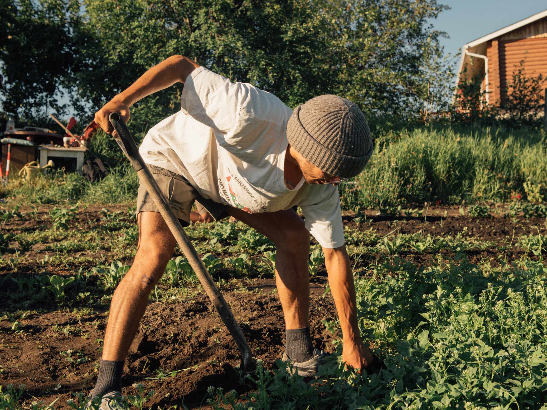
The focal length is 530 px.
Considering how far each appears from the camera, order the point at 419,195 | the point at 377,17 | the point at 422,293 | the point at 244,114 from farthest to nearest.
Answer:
1. the point at 377,17
2. the point at 419,195
3. the point at 422,293
4. the point at 244,114

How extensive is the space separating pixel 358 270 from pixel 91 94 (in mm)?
8674

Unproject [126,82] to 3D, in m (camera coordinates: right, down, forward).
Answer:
(-3.03, -2.53, 10.93)

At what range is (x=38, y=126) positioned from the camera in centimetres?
1252

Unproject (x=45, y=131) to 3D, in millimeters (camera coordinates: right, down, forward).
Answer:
(-4347, -1420, 10223)

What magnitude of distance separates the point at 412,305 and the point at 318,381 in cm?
80

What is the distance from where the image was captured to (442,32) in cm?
1922

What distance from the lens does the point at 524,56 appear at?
57.7 ft

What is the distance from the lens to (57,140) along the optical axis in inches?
405

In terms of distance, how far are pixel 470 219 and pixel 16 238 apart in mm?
4881

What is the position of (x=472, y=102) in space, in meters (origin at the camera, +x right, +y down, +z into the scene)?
(4.40, -2.28, 11.42)

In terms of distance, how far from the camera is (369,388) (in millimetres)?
2155

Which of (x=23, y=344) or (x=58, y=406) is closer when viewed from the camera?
(x=58, y=406)

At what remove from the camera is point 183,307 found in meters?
3.50

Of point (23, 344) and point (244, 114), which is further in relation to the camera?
point (23, 344)

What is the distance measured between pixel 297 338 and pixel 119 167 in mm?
7204

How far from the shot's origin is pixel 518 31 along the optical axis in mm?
17919

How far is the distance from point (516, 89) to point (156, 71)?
11.2m

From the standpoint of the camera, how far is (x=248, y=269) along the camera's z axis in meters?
4.27

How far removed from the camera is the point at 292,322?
2.72 meters

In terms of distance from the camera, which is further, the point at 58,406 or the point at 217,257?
the point at 217,257

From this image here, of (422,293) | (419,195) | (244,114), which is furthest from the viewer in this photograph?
(419,195)

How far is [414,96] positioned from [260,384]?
14.7 metres
